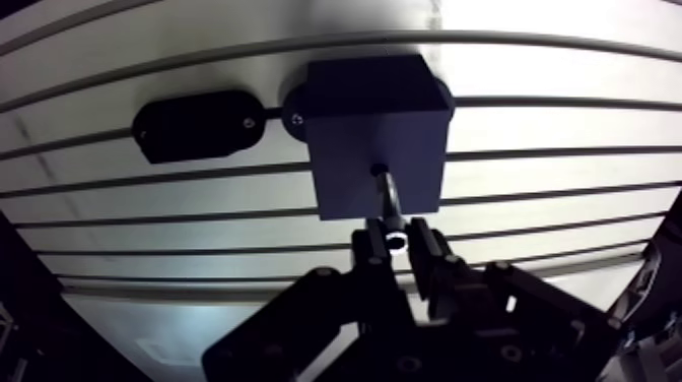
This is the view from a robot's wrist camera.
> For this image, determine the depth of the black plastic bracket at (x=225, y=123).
I'd estimate 10 inches.
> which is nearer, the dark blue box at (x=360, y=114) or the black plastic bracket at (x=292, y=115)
The dark blue box is closer.
